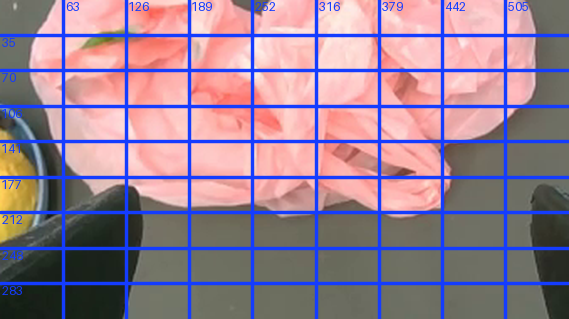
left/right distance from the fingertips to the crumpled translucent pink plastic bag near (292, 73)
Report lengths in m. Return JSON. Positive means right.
{"right_m": -0.026}
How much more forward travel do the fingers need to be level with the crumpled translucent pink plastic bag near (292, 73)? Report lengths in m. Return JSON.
{"estimate_m": 0.160}
